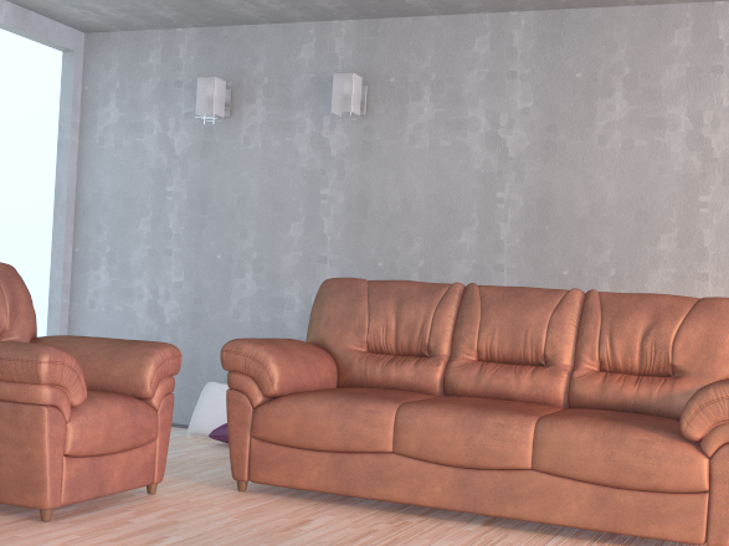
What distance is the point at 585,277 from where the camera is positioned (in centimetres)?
588

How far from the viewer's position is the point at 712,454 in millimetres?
3956

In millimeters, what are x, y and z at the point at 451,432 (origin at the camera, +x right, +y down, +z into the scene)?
(337, 621, 4278)

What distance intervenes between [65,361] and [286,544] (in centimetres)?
100

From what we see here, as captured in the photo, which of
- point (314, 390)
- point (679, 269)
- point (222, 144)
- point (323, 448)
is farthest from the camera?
point (222, 144)

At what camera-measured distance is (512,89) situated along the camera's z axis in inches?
239

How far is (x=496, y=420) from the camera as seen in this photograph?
4245 millimetres

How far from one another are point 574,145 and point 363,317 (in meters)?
1.60

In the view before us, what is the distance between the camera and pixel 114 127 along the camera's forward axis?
7.01 m

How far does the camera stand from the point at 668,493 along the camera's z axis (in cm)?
401

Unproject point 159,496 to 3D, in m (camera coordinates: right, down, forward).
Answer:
(-0.83, 0.91, 4.40)

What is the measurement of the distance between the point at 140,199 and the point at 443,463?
336cm

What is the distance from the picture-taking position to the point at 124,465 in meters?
4.19

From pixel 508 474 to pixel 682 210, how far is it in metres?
2.15

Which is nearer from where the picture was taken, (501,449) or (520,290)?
(501,449)

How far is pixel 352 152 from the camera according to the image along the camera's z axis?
21.0 ft

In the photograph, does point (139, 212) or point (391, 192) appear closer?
point (391, 192)

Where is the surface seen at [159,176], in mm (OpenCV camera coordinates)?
(-1282, -601, 6872)

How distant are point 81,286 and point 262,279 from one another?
1.31 m

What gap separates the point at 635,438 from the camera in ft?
13.3

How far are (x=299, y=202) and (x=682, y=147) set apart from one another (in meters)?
2.16

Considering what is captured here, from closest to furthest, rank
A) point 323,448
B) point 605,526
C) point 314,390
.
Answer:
1. point 605,526
2. point 323,448
3. point 314,390

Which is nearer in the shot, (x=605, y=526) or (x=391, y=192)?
(x=605, y=526)
